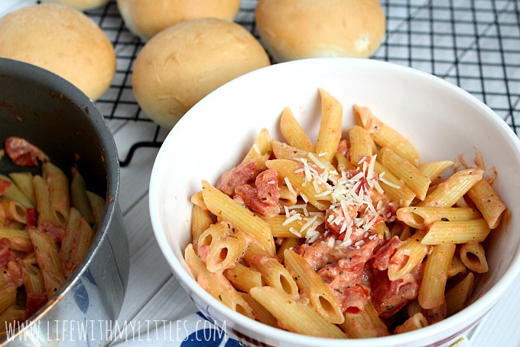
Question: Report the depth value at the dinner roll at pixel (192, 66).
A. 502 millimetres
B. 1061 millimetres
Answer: A.

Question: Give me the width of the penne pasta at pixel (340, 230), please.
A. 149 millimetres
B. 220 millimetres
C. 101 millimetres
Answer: A.

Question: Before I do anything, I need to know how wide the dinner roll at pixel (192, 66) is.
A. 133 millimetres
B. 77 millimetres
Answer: B.

